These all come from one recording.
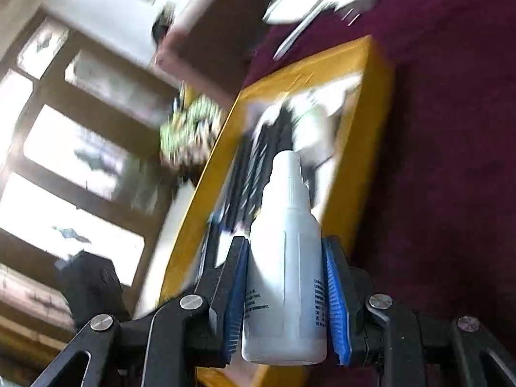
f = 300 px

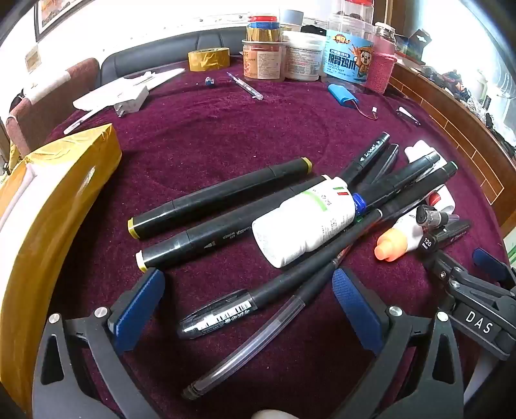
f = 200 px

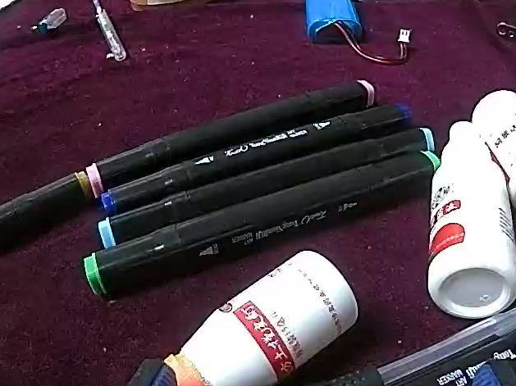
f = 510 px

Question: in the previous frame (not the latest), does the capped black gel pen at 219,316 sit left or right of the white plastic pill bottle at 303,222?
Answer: left

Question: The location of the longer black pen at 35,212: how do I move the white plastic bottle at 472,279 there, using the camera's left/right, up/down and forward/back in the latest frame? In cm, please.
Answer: left by 16.5, up by 2.3, forward by 3.9

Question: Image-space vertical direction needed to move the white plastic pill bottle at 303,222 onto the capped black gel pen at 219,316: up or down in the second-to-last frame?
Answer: down

